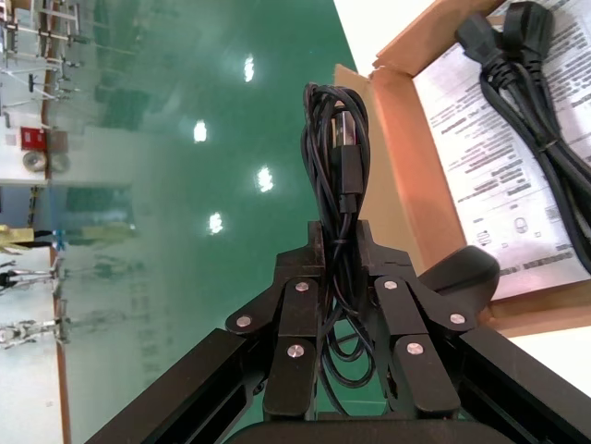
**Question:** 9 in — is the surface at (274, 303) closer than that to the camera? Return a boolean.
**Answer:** true

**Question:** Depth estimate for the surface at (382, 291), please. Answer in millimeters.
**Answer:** The surface at (382, 291) sits about 115 mm away.

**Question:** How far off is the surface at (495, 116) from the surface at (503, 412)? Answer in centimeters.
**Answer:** Somewhere around 25.7 cm.

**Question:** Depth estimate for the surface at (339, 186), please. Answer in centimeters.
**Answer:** That's 14.7 cm.

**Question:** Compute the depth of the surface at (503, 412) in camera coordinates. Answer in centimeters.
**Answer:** The camera is 8.8 cm from the surface at (503, 412).

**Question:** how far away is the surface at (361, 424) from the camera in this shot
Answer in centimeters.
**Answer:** Around 7.0 cm.

